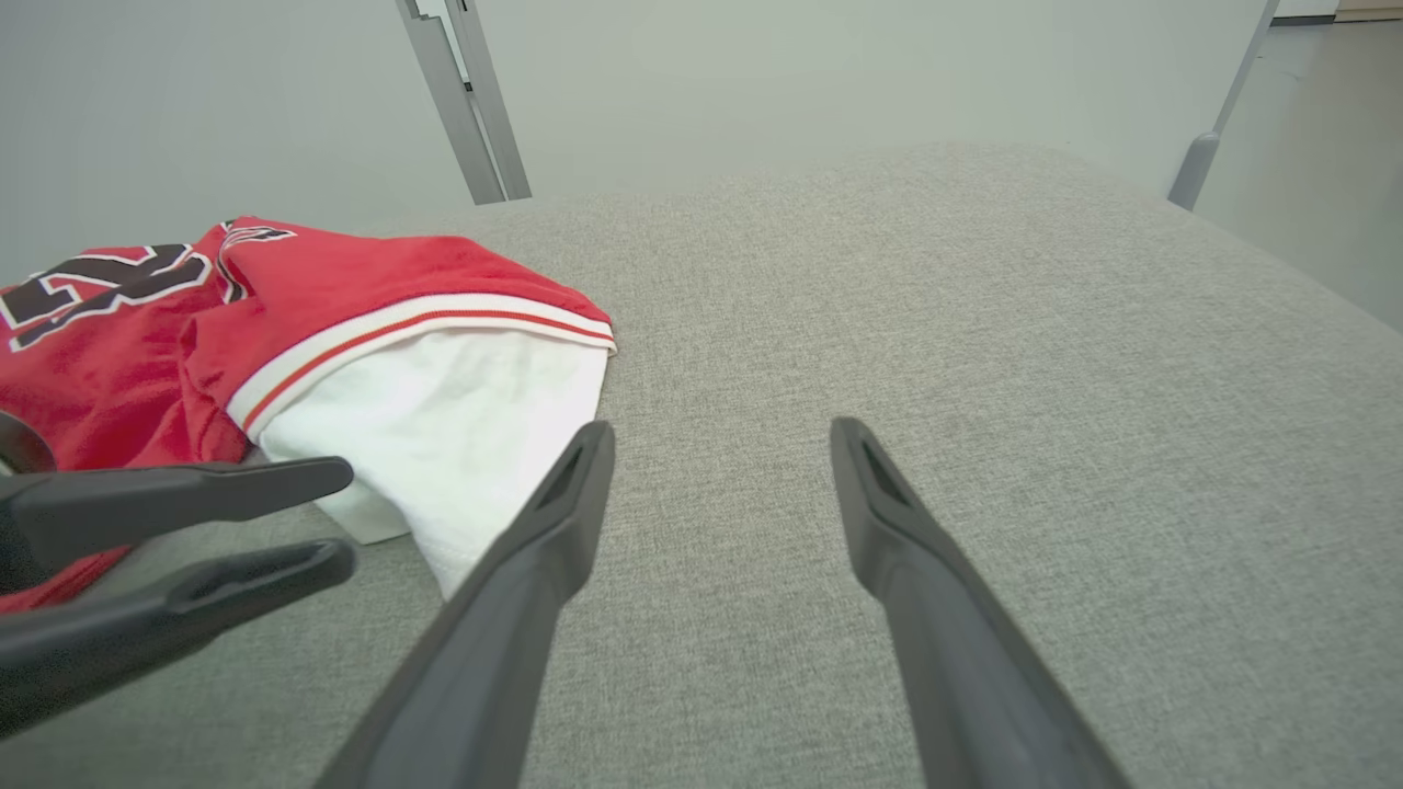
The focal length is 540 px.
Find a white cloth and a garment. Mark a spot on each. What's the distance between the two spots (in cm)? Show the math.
White cloth: pixel (451, 412), depth ≈ 18.2 cm
Garment: pixel (172, 341), depth ≈ 22.2 cm
Gap across the image ≈ 14.4 cm
Depth gap = 22.2 - 18.2 = 4.0 cm
Straight-line distance = √(gap across the image² + depth gap²) = √(14.4² + 4.0²) = 14.9 cm
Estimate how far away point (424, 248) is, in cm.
21.2
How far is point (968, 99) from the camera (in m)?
0.686
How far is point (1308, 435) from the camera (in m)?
0.183
